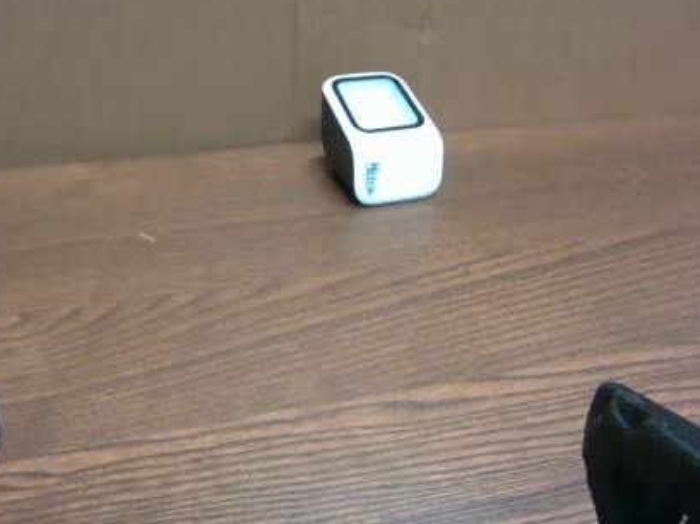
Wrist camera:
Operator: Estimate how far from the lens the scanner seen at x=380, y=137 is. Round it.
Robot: Looks like 50 centimetres.
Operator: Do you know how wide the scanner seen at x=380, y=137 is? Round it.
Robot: Somewhere near 11 centimetres.
